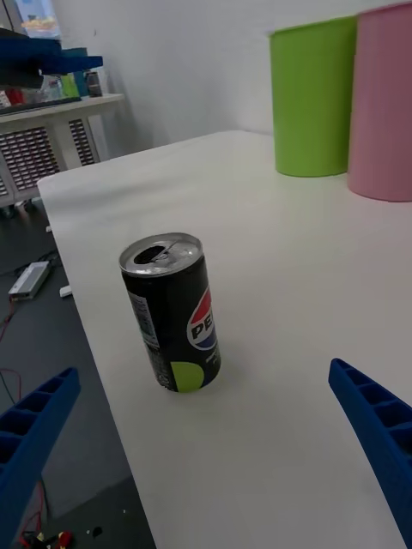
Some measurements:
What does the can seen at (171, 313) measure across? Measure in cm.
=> 4.8cm
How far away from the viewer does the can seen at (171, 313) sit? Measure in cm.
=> Around 20.1cm.
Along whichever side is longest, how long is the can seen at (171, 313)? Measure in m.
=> Maybe 0.113m.
